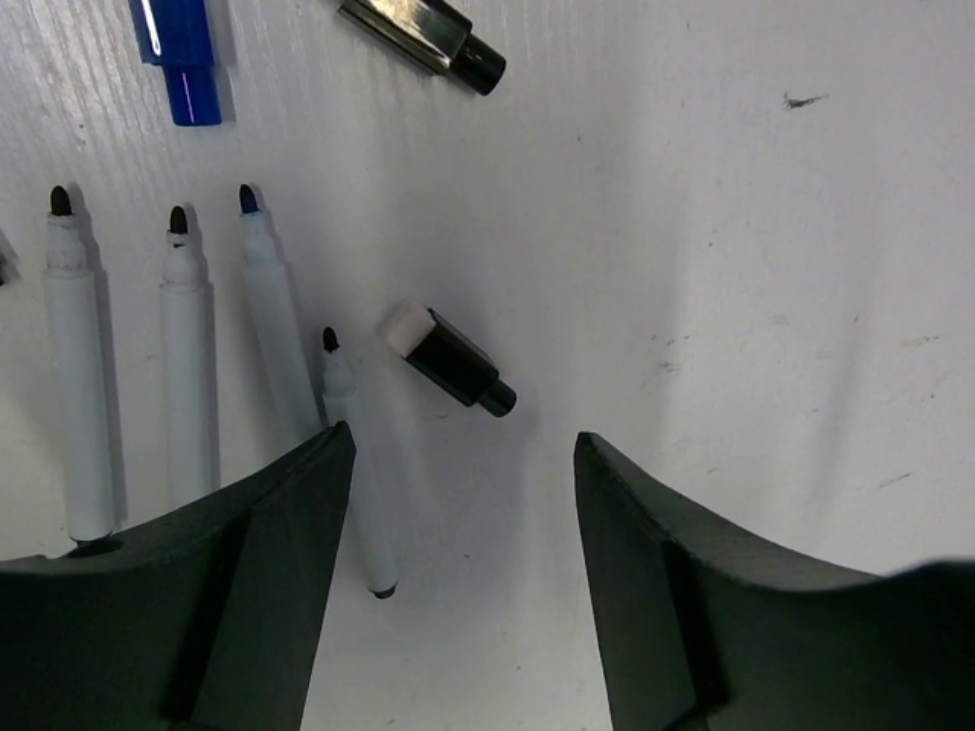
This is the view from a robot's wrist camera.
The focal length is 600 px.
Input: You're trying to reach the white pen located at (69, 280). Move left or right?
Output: left
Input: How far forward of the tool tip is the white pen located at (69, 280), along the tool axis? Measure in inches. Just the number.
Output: 0.4
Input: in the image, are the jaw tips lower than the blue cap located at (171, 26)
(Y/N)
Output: Y.
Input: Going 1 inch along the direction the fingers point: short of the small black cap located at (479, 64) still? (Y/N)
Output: Y.
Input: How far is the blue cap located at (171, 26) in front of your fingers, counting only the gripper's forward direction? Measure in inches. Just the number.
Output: 1.2
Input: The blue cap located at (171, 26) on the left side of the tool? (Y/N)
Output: Y.
